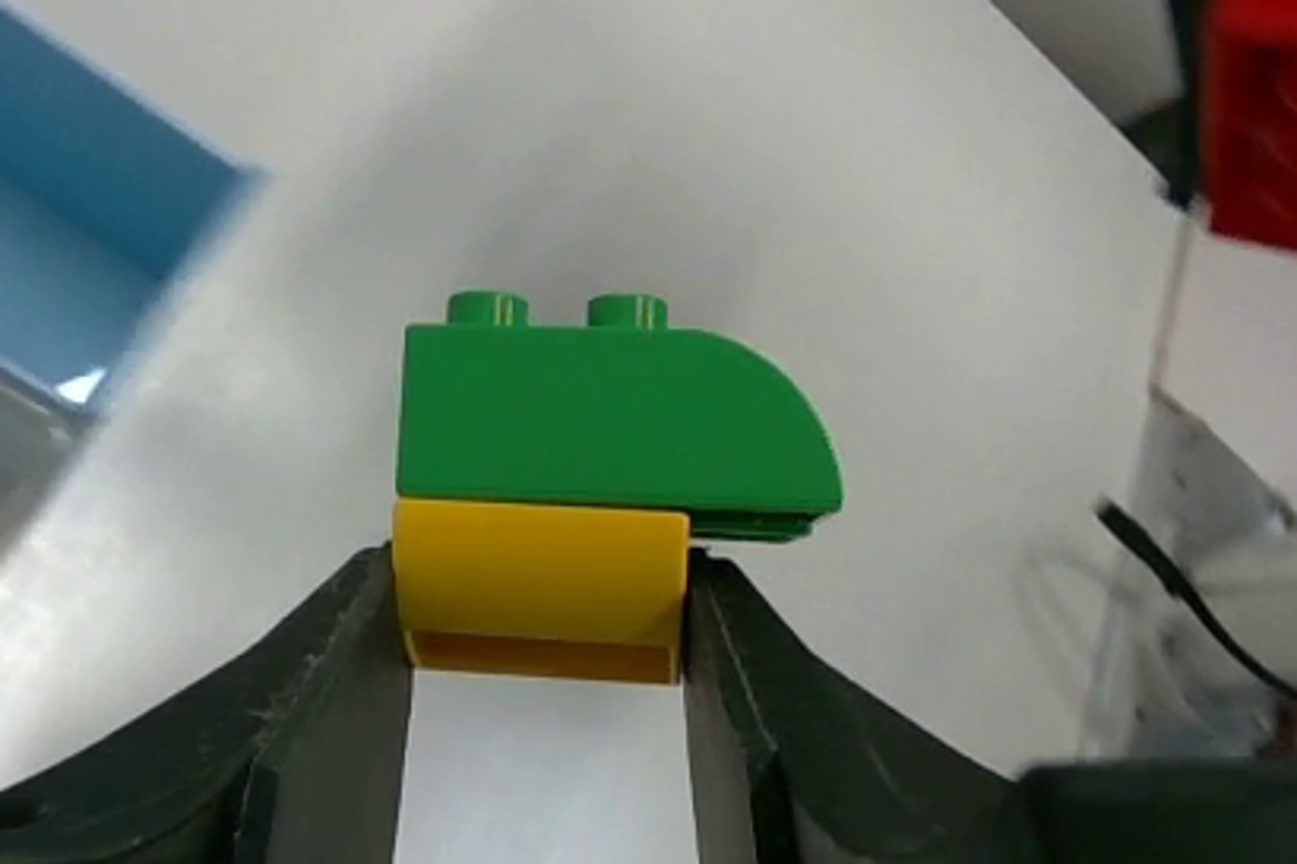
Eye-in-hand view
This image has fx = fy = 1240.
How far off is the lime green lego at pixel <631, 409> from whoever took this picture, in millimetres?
Roughly 134 millimetres from the viewpoint.

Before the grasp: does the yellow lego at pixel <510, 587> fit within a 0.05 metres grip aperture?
yes

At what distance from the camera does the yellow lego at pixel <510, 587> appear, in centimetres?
The depth is 13.5 centimetres.

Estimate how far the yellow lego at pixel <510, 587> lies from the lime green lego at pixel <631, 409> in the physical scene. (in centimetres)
Looks like 2.3 centimetres.

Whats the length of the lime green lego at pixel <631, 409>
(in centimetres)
Around 4.6 centimetres, longest side.

